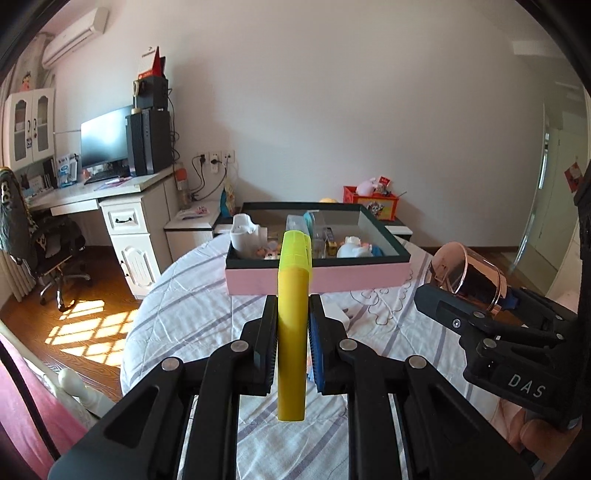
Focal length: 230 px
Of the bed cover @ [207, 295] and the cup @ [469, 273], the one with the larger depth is the bed cover.
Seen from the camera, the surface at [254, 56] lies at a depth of 104.5 cm.
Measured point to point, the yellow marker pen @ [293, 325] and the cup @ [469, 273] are 11.3 cm apart.
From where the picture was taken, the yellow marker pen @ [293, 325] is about 9.4 cm away.
